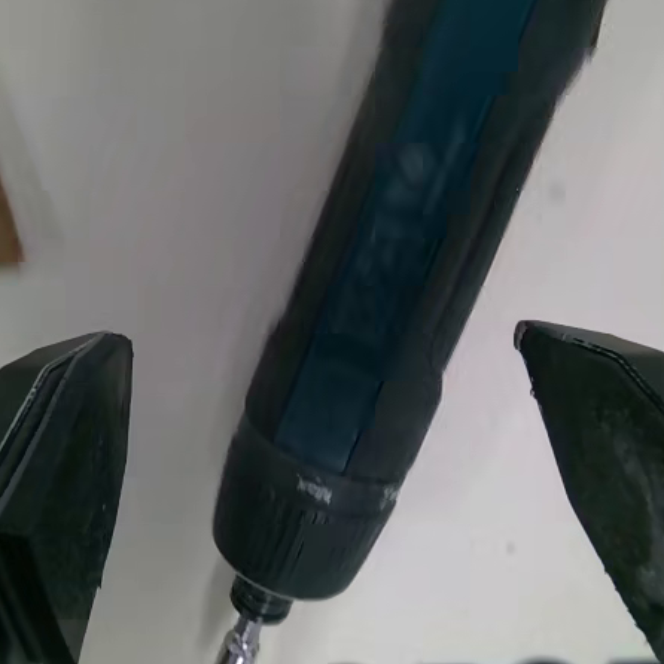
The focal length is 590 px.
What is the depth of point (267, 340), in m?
0.14
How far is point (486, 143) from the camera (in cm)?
10.6
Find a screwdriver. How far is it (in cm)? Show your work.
Pixel: (429, 234)
Opposite edges: (308, 246), (473, 308)
Apparent size = √((473 - 308)² + (308 - 246)²) = 176 px
Actual size ≈ 3.5 cm
Depth = focal length · actual size / apparent size = 590 · 3.5 / 176 = 11.7 cm
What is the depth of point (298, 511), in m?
0.12
